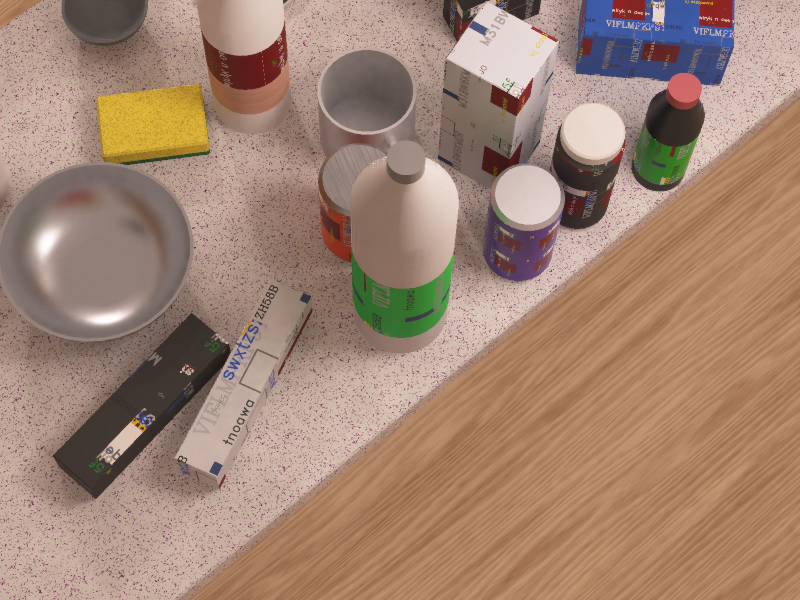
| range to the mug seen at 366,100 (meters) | 1.7 |
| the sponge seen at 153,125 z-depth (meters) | 1.7 |
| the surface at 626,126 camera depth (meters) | 1.7 |
